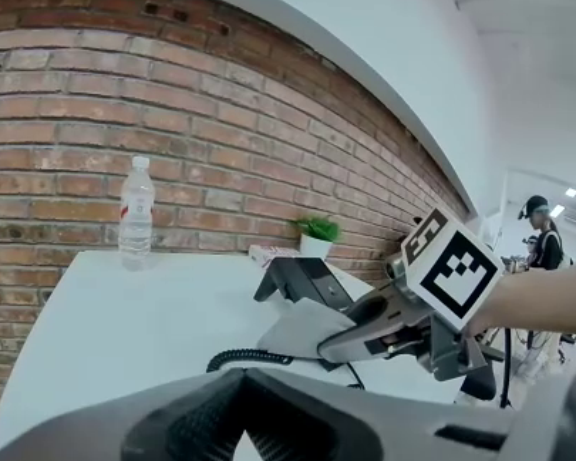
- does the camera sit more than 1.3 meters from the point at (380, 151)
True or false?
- false
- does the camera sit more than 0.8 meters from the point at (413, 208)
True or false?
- true
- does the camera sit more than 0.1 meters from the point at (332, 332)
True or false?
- true
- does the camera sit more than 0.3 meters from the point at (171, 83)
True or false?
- true
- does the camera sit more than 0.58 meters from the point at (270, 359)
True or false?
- false
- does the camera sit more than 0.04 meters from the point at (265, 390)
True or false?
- true
